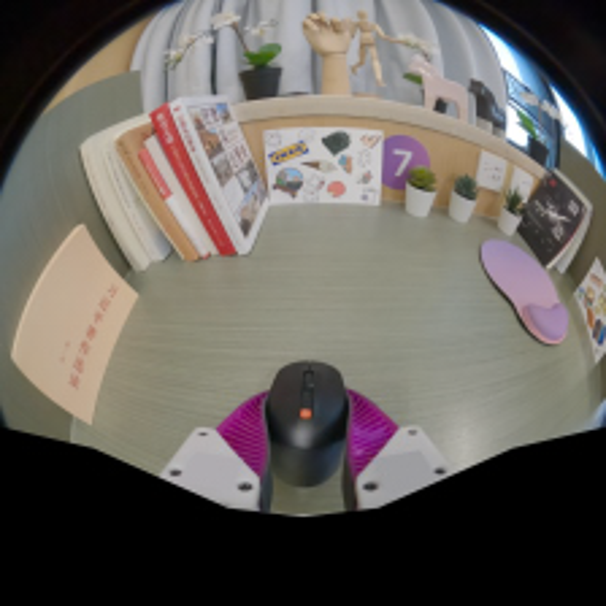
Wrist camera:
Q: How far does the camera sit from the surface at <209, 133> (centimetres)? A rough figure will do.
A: 23 centimetres.
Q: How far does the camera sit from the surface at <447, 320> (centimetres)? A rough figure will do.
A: 24 centimetres.
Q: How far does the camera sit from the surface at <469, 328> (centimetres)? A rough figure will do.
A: 23 centimetres.
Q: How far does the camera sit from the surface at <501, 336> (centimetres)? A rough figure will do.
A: 22 centimetres.
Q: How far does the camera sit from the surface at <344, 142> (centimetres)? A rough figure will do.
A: 34 centimetres.
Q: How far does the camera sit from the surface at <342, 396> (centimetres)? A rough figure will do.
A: 12 centimetres.
